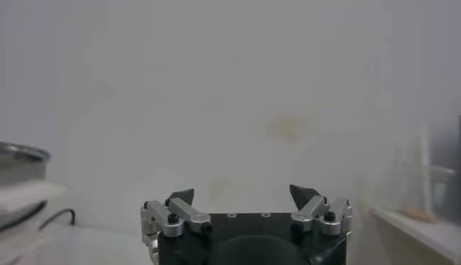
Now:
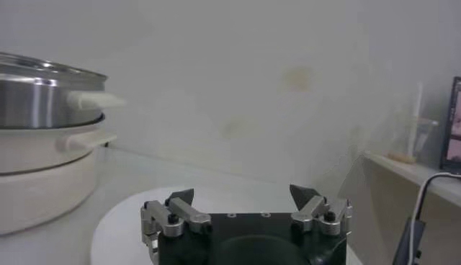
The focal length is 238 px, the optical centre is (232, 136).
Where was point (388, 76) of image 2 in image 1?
[385, 121]
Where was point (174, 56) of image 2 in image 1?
[148, 117]
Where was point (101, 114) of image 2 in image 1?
[42, 202]
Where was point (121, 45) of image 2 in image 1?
[90, 109]
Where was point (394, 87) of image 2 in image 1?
[394, 132]
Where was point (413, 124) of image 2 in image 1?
[424, 173]
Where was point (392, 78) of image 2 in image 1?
[390, 122]
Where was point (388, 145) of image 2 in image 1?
[399, 198]
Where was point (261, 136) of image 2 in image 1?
[251, 198]
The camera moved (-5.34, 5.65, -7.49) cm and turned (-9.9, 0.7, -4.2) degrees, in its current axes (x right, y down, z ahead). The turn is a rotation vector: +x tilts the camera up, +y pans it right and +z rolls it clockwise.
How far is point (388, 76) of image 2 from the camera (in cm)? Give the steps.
Match in image 1: (385, 121)
Lens distortion: small
With the camera's turn undone = (385, 121) rotated by (9.9, -0.7, 4.2) degrees = (386, 91)
Disparity in y = 91 - 76 = 15 px
Pixels from centre = 91 - 136 = -45 px
Depth = (focal length * move down - pixels from centre * move ahead) / disparity = (238 * 5.65 - (-45) * (-7.49)) / 15 = (1344.7 - 337.05) / 15 = 1007.65 / 15 = 67.2 cm
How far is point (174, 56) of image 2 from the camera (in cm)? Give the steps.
Match in image 1: (148, 117)
Lens distortion: small
With the camera's turn undone = (148, 117) rotated by (9.9, -0.7, 4.2) degrees = (145, 68)
Disparity in x = 145 - 174 = -29 px
Pixels from centre = 145 - 232 = -87 px
Depth = (focal length * move right - pixels from centre * move ahead) / disparity = (238 * (-5.34) - (-87) * (-7.49)) / (-29) = (-1270.92 - 651.63) / (-29) = -1922.55 / (-29) = 66.3 cm
